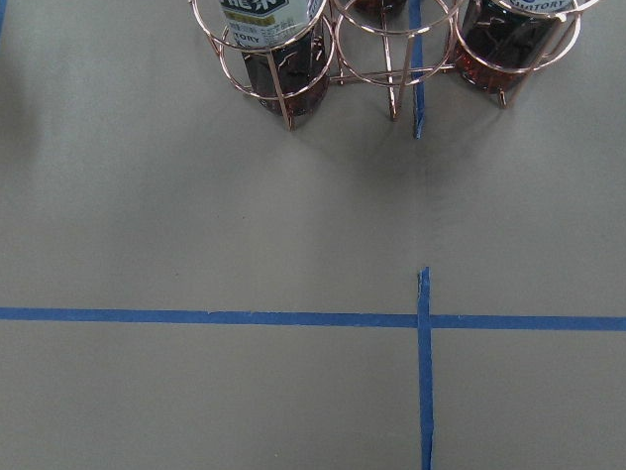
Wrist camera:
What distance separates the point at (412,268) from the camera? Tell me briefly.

Measured from the camera, the point at (412,268) is 14.0 in away.

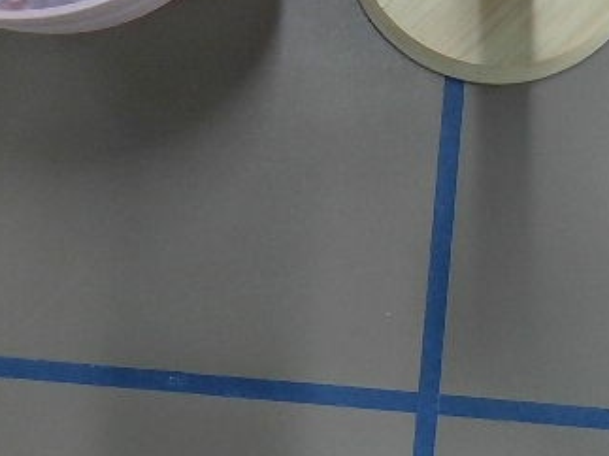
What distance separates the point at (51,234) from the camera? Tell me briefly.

Measured from the camera, the point at (51,234) is 17.1 in away.

